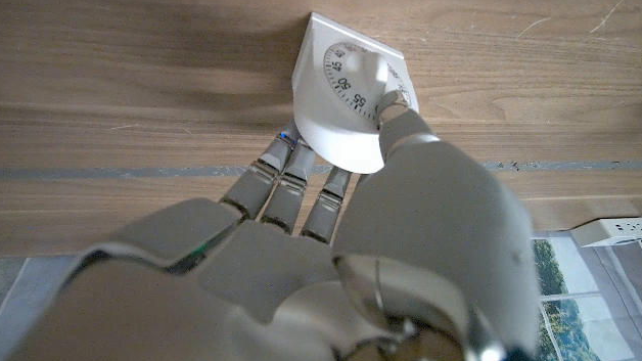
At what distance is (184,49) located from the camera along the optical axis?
0.166 metres

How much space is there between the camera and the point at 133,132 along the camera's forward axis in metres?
0.217

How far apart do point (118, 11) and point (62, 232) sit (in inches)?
14.40

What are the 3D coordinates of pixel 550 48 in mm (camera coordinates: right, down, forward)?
(191, -101, 188)

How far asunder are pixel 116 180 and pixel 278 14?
0.256 meters

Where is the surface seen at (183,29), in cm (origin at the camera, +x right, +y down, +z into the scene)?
(-9.1, -9.2, 15.6)

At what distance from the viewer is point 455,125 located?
0.813ft

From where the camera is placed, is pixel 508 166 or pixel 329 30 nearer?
pixel 329 30

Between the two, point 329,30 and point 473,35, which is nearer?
point 329,30

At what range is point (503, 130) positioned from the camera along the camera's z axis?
261 mm

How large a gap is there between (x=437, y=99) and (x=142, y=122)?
274 millimetres

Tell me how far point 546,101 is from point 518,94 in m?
0.040

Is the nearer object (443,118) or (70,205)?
(443,118)

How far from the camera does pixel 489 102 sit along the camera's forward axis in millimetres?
228

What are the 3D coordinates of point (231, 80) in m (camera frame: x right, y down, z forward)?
(-0.071, -0.074, 0.186)

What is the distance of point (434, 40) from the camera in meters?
0.175

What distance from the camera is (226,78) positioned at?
7.27 inches

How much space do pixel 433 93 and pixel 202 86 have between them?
0.203m

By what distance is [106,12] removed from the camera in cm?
14.5

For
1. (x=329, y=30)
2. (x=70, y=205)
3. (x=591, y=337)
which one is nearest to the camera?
(x=329, y=30)

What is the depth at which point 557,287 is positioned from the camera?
52.1 centimetres

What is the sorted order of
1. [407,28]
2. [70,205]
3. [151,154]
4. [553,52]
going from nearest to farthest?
[407,28]
[553,52]
[151,154]
[70,205]

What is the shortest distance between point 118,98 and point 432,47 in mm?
255
